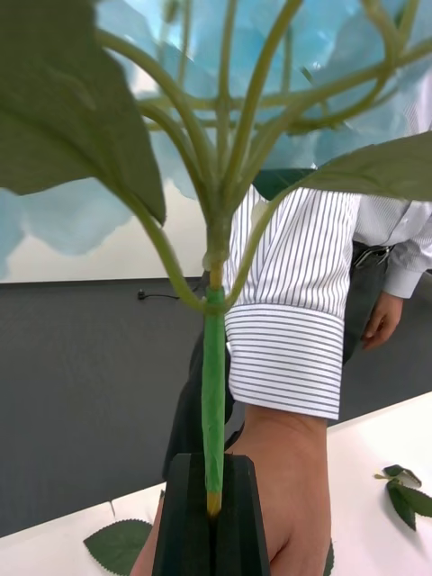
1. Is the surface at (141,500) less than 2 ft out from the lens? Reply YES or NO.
YES
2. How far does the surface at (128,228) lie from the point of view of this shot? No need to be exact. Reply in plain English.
Looking through the camera, the surface at (128,228) is about 6 ft away.
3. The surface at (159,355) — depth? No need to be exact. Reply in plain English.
The z-distance from the camera to the surface at (159,355) is 5 ft.
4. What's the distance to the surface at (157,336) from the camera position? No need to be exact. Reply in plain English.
The range from the camera to the surface at (157,336) is 6 ft.
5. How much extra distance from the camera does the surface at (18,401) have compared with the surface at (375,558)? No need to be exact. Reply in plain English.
The offset in depth of the surface at (18,401) relative to the surface at (375,558) is 3 ft.
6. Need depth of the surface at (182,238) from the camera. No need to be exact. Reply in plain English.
The range from the camera to the surface at (182,238) is 7 ft.
